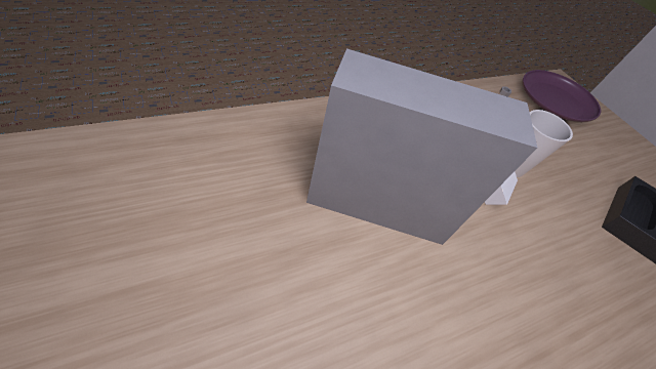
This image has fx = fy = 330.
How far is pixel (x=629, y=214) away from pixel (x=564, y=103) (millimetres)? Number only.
298

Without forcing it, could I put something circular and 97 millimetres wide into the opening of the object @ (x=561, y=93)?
yes

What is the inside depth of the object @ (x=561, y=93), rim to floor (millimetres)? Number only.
16

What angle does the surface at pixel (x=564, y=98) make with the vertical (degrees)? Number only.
90

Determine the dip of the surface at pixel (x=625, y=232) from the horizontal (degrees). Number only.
90

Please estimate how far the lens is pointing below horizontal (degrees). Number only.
52

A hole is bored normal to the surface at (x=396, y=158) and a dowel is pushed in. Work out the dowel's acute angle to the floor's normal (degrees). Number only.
90

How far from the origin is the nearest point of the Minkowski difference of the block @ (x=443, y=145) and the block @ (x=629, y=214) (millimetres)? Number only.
255

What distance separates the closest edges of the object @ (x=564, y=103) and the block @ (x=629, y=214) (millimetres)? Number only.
149

